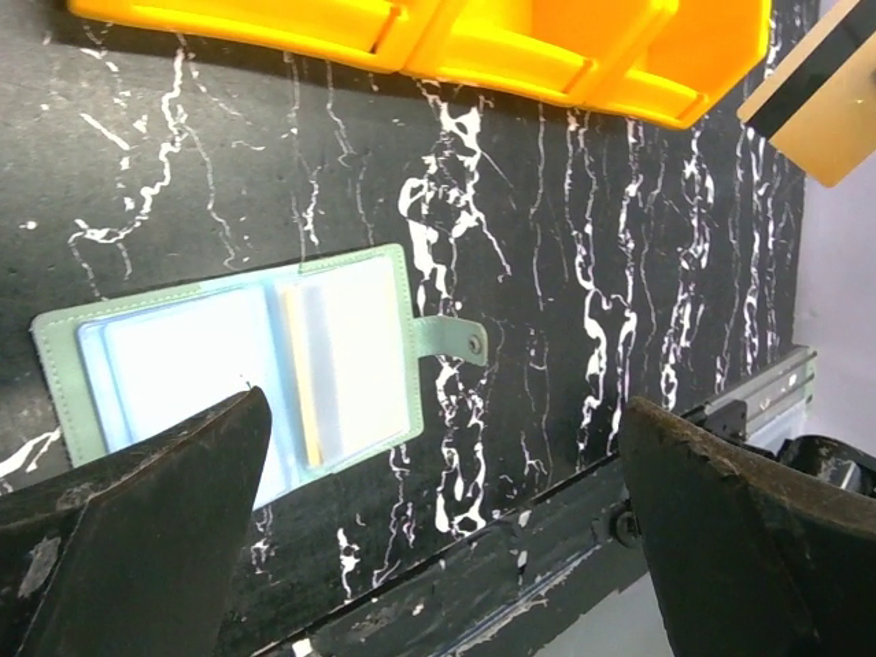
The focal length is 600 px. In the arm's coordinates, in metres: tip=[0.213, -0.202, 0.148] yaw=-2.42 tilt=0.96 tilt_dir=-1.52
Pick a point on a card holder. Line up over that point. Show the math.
Card holder: at (307, 329)
Spot straight below the gripper: (234, 335)
Gap right in the picture ≈ 0.031 m
Gap up in the picture ≈ -0.001 m
Picture right, in the arm's axes = (cos(yaw), sin(yaw)) = (cos(-2.42), sin(-2.42)) = (-0.751, -0.661)
Picture up, in the arm's axes = (-sin(yaw), cos(yaw)) = (0.661, -0.751)
Move = gap right × picture right + gap up × picture up = 0.031 × (-0.751, -0.661) + (-0.001) × (0.661, -0.751) = (-0.024, -0.020) m
Target = tip + move = (0.213, -0.202) + (-0.024, -0.020) = (0.189, -0.222) m
Distance to move = √((-0.024)² + (-0.020)²) = 0.031 m
Lined up before moving (within 0.02 m)? 0.031 ≥ 0.02, so no
